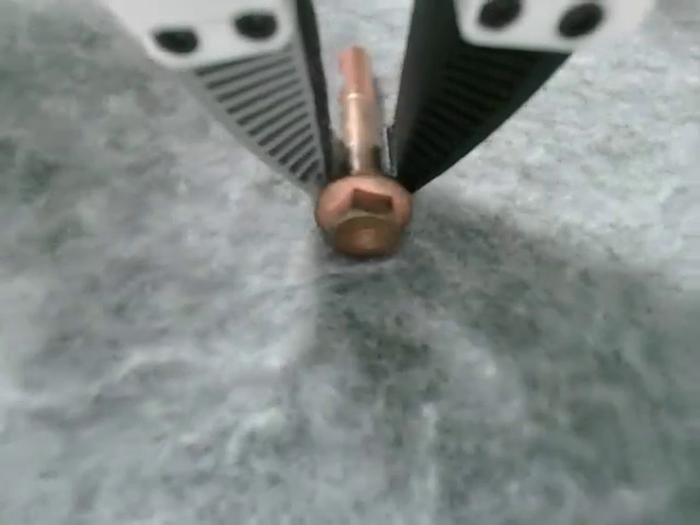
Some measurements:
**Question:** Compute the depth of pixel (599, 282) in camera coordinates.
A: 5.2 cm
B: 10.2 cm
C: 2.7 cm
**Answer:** B

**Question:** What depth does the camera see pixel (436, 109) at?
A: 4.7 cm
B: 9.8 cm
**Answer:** B

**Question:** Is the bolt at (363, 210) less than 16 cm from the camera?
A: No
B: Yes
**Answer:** B

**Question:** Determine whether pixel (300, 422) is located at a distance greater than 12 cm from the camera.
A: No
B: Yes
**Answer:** A

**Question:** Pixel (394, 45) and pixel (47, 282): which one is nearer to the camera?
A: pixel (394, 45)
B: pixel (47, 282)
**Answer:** B

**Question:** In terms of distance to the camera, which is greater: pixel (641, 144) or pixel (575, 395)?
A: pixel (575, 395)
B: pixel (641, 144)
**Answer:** B

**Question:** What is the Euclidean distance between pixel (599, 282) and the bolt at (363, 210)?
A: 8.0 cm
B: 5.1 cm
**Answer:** B

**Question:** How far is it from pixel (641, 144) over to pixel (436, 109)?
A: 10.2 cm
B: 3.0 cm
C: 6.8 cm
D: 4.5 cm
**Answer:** C

